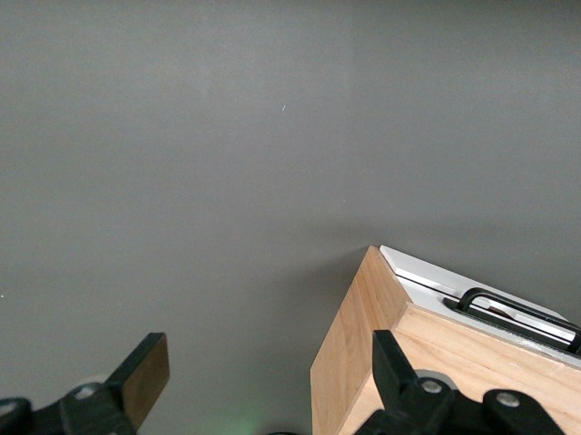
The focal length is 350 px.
The vector from the surface at x=61, y=414 to the surface at x=65, y=70 has a length of 57.0cm.
The surface at x=61, y=414 appears at a camera distance of 9.9cm.
The surface at x=119, y=40 is at a depth of 50.5cm.
From where the picture was taken, the surface at x=90, y=284 is about 60.0cm away.
In camera coordinates, the surface at x=65, y=70 has a depth of 51.6cm.
The surface at x=377, y=167 is at a depth of 54.3cm.
In this image, the depth of the surface at x=436, y=60 is roughly 50.4cm.
The distance of the surface at x=119, y=40 from the surface at x=90, y=284 is about 39.5cm.
